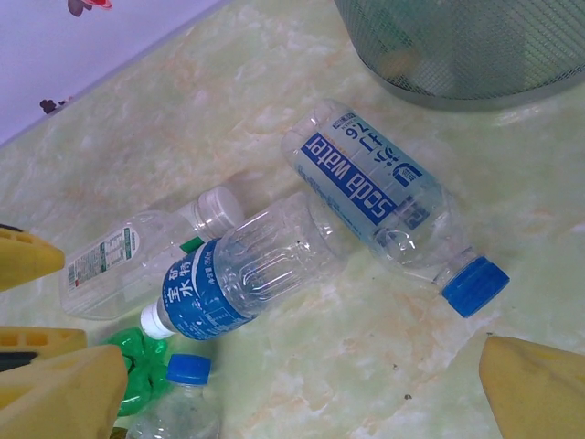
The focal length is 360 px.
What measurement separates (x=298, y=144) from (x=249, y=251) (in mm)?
78

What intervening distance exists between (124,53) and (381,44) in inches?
16.04

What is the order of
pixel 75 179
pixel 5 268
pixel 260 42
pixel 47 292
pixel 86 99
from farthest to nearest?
pixel 86 99, pixel 75 179, pixel 47 292, pixel 260 42, pixel 5 268

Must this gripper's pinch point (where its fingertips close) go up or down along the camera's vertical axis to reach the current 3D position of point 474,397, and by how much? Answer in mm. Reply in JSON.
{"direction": "down", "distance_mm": 65}

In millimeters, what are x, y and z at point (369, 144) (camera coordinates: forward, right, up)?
(214, 45, 45)

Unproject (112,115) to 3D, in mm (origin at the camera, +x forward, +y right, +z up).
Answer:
(446, -230, 132)

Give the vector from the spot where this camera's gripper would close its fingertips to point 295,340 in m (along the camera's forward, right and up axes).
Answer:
(0.165, -0.001, -0.051)

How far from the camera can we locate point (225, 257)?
0.23 metres

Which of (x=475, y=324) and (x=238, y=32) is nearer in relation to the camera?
(x=475, y=324)

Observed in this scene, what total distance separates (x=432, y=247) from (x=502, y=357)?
4.34 inches

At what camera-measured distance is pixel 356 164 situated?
0.21 m

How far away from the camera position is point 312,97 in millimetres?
318

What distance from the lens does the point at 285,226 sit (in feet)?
0.76

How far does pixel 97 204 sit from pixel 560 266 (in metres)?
0.43

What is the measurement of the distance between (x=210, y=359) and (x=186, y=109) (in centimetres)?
26.0

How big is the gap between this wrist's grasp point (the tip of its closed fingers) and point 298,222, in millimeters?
137

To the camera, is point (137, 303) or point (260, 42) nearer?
point (137, 303)

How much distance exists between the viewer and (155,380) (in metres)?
0.26

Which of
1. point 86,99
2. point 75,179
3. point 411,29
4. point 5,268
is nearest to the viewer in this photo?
point 411,29

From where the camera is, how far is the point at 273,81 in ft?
1.13

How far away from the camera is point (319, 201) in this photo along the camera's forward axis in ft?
0.76

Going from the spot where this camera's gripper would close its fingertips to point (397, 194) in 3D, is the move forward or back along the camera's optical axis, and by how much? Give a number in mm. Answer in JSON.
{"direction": "forward", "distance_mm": 106}

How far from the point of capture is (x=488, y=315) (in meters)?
0.21

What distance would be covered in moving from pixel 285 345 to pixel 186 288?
84mm

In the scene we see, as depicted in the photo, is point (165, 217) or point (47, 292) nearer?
point (165, 217)

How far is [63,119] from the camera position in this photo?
49.6 cm

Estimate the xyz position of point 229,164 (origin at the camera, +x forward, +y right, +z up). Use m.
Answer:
(0.336, -0.062, 0.053)
